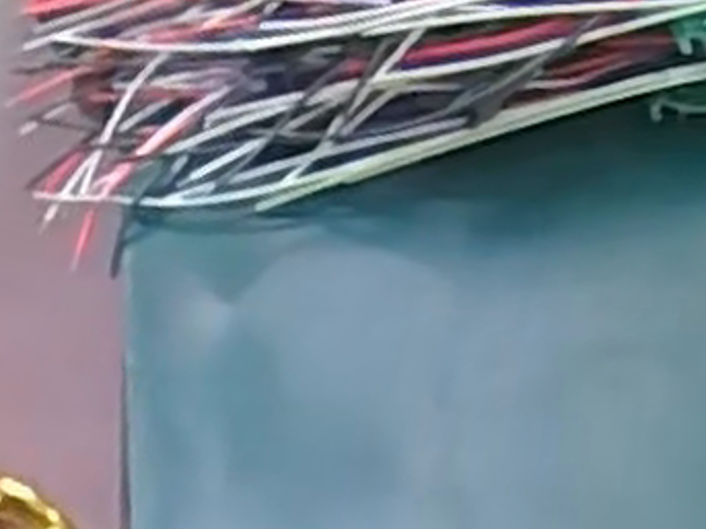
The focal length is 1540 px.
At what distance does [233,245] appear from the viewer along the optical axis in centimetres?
31.9

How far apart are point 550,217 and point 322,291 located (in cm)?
4.8

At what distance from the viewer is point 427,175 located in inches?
12.36

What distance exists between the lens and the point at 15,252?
2.353ft

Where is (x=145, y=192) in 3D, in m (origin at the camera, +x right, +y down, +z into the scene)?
(-0.043, -0.015, 0.323)

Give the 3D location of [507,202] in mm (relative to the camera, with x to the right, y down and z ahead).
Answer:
(31, -13, 311)

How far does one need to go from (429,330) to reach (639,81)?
65 millimetres

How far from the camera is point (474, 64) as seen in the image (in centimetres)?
29.9

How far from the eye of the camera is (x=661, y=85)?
11.95 inches

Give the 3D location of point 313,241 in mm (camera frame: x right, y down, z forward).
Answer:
(-8, -5, 319)

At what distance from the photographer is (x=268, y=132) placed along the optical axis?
0.315 m

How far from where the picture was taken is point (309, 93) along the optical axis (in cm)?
31.2

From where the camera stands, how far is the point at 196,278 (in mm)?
317

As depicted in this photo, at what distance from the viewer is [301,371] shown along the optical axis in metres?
0.296

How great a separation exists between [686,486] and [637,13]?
9.3cm

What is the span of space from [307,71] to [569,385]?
0.283 feet
